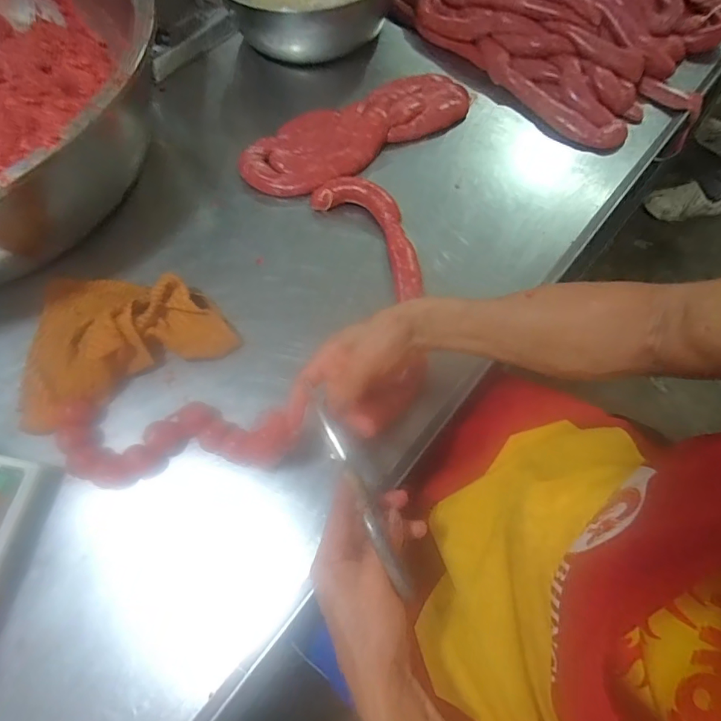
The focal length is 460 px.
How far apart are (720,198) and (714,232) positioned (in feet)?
0.653

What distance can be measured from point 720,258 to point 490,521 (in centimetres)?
181.5

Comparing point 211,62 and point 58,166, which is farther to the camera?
point 211,62

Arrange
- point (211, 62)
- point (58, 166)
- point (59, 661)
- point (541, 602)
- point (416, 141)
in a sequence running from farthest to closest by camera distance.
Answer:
point (211, 62)
point (416, 141)
point (58, 166)
point (59, 661)
point (541, 602)

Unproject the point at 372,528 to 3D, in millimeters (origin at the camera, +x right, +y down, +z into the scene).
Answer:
(9, 130, 358)

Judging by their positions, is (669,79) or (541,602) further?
(669,79)

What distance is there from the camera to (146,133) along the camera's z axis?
2.495 feet

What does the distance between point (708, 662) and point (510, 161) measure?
653 mm

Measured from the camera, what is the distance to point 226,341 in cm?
57.7

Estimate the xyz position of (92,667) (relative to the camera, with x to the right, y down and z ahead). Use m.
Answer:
(-0.258, 0.295, 0.445)

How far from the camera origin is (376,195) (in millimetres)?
644

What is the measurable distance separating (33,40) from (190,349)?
0.631m

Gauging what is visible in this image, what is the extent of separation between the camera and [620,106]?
71.8 cm

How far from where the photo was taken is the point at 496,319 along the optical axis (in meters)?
0.436

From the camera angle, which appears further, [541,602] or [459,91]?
[459,91]

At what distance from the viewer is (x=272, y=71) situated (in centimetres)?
82.1

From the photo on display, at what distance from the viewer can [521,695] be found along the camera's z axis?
1.246 ft

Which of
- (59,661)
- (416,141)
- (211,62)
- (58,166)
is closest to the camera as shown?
(59,661)

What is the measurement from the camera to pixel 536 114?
2.404ft

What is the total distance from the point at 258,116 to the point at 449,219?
426 mm

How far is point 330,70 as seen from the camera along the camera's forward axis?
2.668 feet

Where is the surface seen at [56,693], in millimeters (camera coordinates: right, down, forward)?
(-286, 313, 435)

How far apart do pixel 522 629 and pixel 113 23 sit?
990 millimetres
